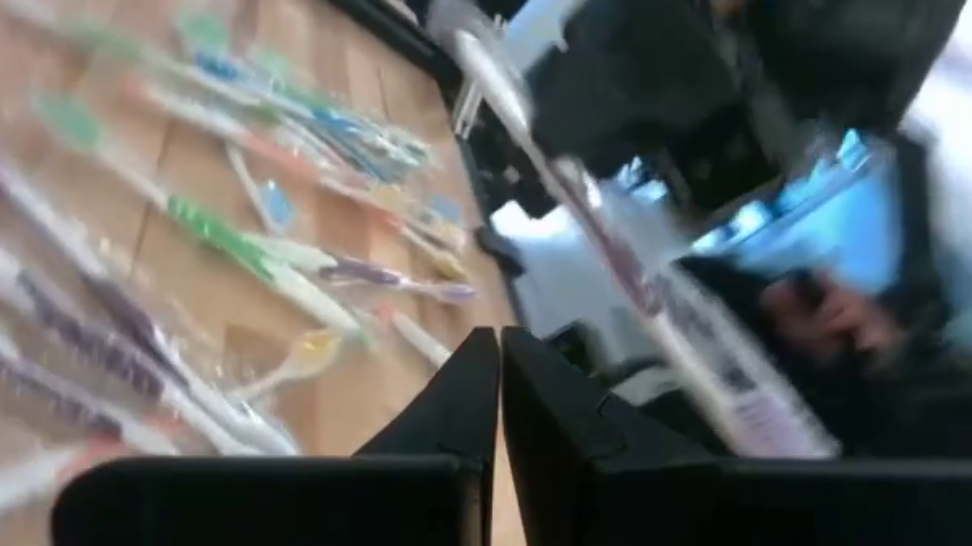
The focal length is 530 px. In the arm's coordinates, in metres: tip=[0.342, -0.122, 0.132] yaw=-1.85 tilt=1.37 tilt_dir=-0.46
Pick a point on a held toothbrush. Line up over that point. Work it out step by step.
Held toothbrush: at (584, 206)
Going straight down, the gripper lands: below the image
Offset right in the image ≈ 0.031 m
Offset up in the image ≈ 0.077 m
Image right, in the arm's axes = (cos(yaw), sin(yaw)) = (cos(-1.85), sin(-1.85)) = (-0.276, -0.961)
Image up, in the arm's axes = (-sin(yaw), cos(yaw)) = (0.961, -0.276)
Move = offset right * image right + offset up * image up = 0.031 * (-0.276, -0.961) + 0.077 * (0.961, -0.276) = (0.065, -0.051) m
Target = tip + move = (0.342, -0.122) + (0.065, -0.051) = (0.407, -0.173) m
Length of the move = sqrt(0.065^2 + (-0.051)^2) = 0.083 m
Lined up before moving (within 0.02 m)? 0.083 >= 0.02, so no
